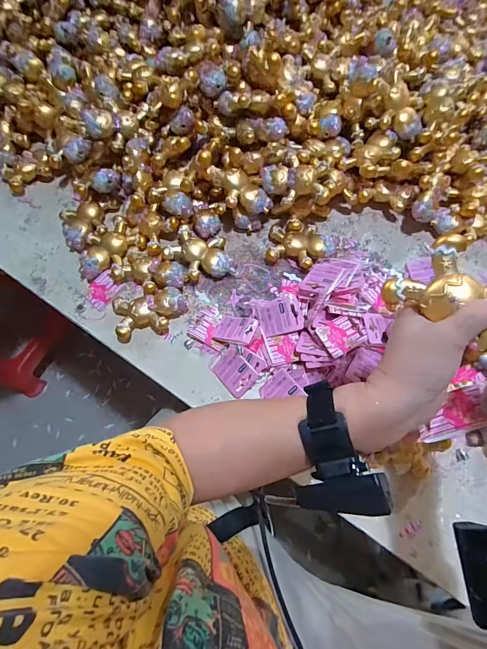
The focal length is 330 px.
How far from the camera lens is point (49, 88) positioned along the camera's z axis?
2.083 feet

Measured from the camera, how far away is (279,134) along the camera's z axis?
1.661ft

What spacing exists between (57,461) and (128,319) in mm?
301

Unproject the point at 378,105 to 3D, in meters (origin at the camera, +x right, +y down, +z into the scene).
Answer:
(0.218, -0.354, 0.538)

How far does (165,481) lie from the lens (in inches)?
9.37

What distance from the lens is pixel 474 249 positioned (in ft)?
1.766

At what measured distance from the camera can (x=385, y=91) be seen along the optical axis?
0.520 metres

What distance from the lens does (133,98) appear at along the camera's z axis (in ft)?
1.905

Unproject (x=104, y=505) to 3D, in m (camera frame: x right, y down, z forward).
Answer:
(-0.076, 0.100, 0.183)

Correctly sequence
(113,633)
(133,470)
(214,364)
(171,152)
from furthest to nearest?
(171,152) > (214,364) > (133,470) > (113,633)

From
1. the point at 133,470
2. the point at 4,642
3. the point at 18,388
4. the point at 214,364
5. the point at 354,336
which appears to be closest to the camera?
the point at 4,642

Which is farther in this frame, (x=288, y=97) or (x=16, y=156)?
(x=16, y=156)

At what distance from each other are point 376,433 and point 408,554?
0.827 ft

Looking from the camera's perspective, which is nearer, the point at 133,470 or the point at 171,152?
the point at 133,470

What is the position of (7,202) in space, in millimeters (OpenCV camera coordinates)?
(-426, -221, 601)

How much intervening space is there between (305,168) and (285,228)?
0.326 ft

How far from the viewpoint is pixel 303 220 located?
56.5 cm

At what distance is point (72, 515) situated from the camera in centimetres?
17.0

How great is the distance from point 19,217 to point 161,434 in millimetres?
538

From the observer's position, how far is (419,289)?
0.875 ft

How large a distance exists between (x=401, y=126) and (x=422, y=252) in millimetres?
205

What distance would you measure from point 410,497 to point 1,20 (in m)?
1.041

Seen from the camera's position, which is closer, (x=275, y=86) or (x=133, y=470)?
(x=133, y=470)
